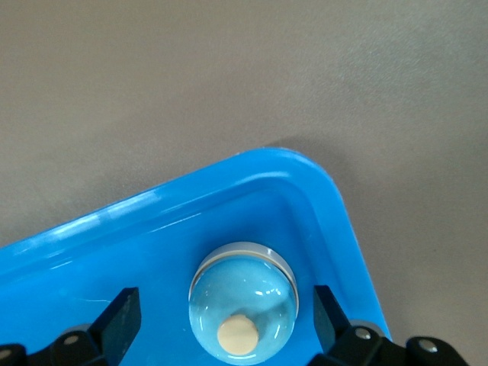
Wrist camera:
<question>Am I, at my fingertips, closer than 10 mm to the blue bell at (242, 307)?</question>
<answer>no</answer>
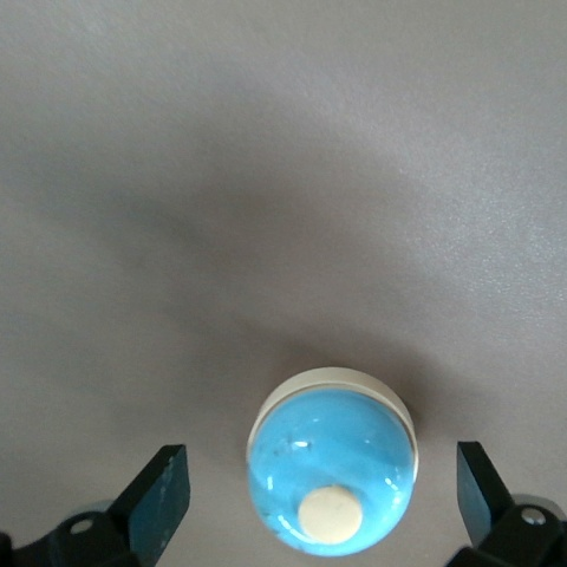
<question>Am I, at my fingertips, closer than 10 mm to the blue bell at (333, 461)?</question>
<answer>no</answer>
